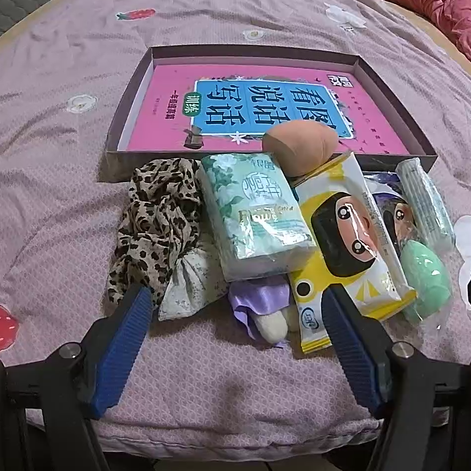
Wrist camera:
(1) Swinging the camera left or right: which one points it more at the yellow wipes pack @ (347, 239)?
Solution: right
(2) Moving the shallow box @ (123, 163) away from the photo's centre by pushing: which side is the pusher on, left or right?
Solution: right
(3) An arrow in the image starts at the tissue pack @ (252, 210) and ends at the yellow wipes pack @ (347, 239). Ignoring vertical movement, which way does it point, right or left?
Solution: right
